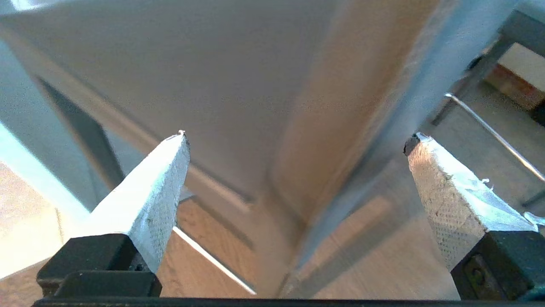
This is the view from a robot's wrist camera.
Operator: Give the depth of the surface at (164, 270) relative to the camera. Use a full sentence.
Robot: From the viewpoint of this photo, the surface at (164, 270) is 0.693 m away.
Operator: How far away from the viewer does the surface at (510, 199) sit? Use a full sentence.
Robot: The camera sees the surface at (510, 199) at a depth of 0.993 m.
Operator: What's the camera depth reading for the surface at (172, 244)? Use a full sentence.
Robot: Looking through the camera, the surface at (172, 244) is about 0.737 m away.
